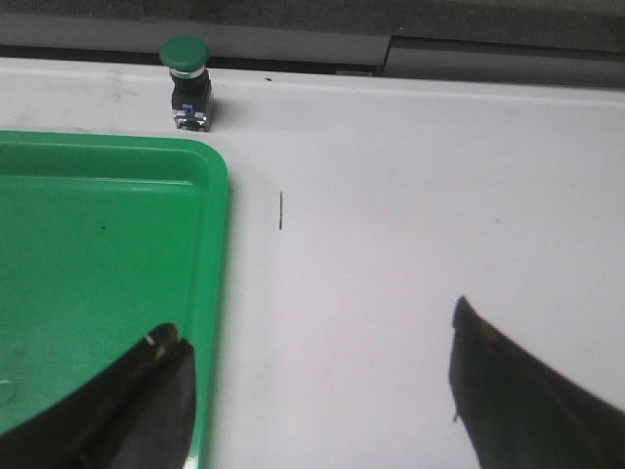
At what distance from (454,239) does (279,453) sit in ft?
0.70

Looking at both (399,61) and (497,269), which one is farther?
(399,61)

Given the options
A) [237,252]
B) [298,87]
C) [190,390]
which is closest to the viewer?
[190,390]

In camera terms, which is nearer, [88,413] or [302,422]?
[88,413]

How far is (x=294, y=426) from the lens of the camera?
312 mm

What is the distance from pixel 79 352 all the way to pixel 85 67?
0.28 metres

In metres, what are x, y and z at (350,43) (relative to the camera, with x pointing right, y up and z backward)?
(0.039, 0.175, -0.471)

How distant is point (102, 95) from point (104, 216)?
0.14 meters

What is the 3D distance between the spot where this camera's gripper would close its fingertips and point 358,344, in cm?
23.8

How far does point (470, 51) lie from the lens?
48.0 cm

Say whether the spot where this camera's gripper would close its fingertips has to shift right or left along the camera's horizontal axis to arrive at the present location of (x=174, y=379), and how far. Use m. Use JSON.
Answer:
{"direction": "left", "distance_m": 0.032}

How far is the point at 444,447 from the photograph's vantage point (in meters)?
0.32

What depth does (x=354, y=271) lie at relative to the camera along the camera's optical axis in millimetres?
376

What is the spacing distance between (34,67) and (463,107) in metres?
0.41

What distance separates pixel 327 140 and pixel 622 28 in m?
0.29

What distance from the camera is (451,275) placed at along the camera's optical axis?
38.3 centimetres

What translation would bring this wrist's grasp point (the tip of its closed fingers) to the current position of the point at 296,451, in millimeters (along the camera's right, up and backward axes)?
(-11, -112, -188)

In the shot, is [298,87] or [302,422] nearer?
[302,422]

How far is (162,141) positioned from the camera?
15.25 inches

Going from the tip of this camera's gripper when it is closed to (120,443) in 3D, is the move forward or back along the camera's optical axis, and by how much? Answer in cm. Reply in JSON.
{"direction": "back", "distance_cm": 3.8}

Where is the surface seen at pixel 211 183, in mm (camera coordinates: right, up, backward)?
(-76, 31, -372)

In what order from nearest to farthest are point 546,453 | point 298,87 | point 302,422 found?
point 546,453, point 302,422, point 298,87

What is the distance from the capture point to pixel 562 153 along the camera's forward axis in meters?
0.46

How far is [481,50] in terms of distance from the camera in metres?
0.48

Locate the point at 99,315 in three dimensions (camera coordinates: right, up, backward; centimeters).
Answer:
(-14.6, -6.4, -33.7)

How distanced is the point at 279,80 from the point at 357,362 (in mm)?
285

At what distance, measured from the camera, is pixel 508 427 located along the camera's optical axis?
0.279 feet
